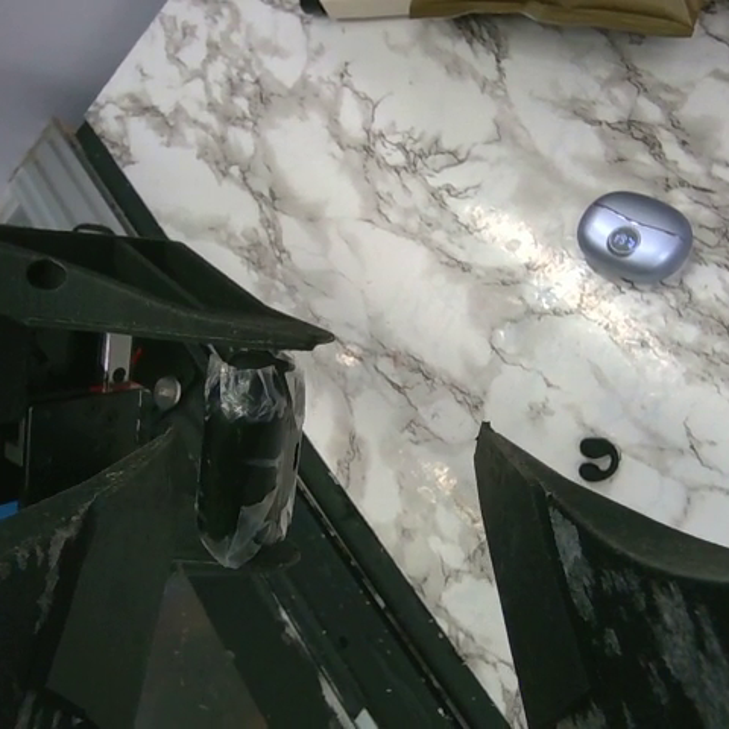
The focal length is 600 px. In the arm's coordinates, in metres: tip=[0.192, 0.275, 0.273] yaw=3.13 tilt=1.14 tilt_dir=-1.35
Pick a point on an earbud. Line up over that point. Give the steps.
Earbud: pixel (594, 447)
Going straight down, the gripper lands at: (531, 475)
Gap right in the image ≈ 0.040 m
Gap up in the image ≈ 0.014 m
Image right, in the arm's axes = (cos(yaw), sin(yaw)) = (cos(3.13), sin(3.13)) = (-1.000, 0.012)
Image up, in the arm's axes = (-sin(yaw), cos(yaw)) = (-0.012, -1.000)
Move = gap right × image right + gap up × image up = 0.040 × (-1.000, 0.012) + 0.014 × (-0.012, -1.000) = (-0.040, -0.014) m
Target = tip + move = (0.192, 0.275) + (-0.040, -0.014) = (0.152, 0.261) m
Length of the move = √((-0.040)² + (-0.014)²) = 0.042 m
Already lined up (within 0.02 m)? 0.042 ≥ 0.02, so no
